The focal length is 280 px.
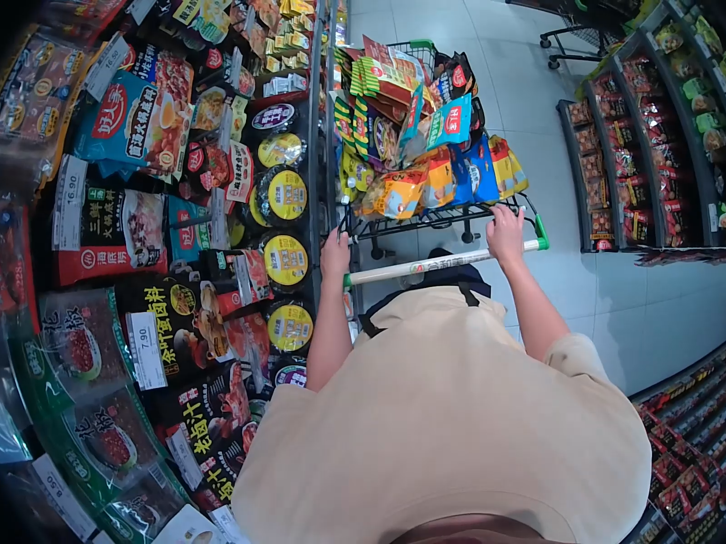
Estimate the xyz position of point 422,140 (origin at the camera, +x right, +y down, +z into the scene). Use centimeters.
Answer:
(16.1, -36.6, 70.4)

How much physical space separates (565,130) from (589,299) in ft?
3.717

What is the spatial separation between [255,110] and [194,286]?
0.826 metres

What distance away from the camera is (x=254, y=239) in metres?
0.885

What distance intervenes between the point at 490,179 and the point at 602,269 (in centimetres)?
143.7

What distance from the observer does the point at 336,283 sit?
602mm

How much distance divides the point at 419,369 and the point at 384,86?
72.8cm

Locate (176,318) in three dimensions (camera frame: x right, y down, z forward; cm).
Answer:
(-32.0, 7.9, 39.5)

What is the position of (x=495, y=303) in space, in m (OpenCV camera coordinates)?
(0.302, 0.074, 0.584)

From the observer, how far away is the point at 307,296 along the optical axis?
3.026ft

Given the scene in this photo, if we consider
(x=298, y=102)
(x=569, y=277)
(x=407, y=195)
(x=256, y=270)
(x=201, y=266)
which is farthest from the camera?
(x=569, y=277)

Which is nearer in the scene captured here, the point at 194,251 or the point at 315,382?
the point at 315,382

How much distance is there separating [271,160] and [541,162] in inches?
62.99

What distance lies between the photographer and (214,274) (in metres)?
0.592

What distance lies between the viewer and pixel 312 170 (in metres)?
0.944

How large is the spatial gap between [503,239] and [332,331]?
40.9 centimetres

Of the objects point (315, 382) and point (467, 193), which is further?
point (467, 193)

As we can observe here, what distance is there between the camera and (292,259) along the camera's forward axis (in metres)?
0.871

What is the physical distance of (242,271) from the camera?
0.530 metres

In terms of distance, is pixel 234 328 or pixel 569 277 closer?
pixel 234 328

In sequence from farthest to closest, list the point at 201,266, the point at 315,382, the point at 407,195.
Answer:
the point at 407,195 > the point at 201,266 > the point at 315,382

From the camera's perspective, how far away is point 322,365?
0.494 m

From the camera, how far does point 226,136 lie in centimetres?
45.2
